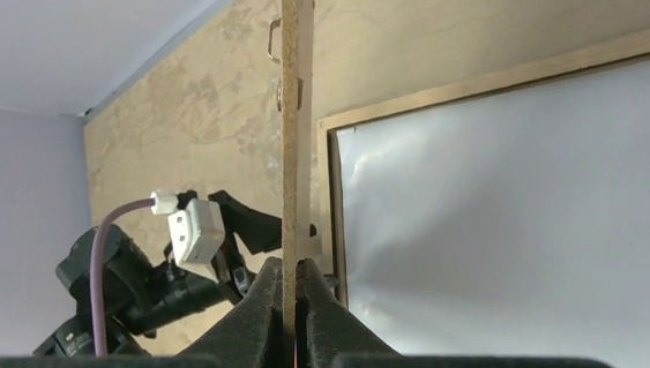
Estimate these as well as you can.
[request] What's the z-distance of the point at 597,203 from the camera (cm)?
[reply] 38.3 centimeters
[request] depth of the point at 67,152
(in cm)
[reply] 100.2 centimeters
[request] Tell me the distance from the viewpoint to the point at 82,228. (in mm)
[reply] 981 millimeters
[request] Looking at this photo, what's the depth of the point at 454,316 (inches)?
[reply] 17.7 inches
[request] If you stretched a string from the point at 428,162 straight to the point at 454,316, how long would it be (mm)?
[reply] 143 millimeters
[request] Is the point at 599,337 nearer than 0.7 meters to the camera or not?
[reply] yes
